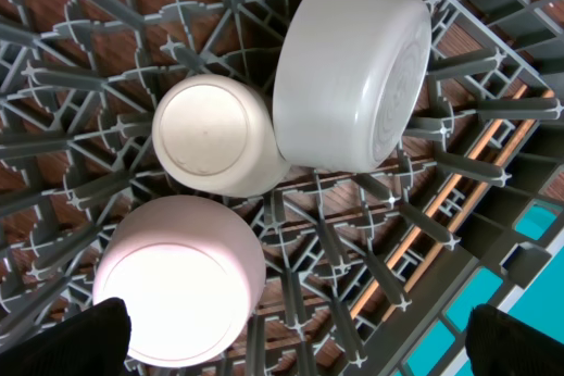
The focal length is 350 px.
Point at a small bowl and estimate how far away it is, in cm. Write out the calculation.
Location: (213, 134)
Endpoints: (160, 161), (269, 118)
Span in pixels = sqrt((269 - 160)^2 + (161 - 118)^2) = 117 px
Real span: about 6.0 cm
Depth = focal length * real span / span in pixels = 350 * 6.0 / 117 = 17.9 cm
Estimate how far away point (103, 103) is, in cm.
26.6
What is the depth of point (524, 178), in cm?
28.5
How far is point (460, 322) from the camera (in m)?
0.353
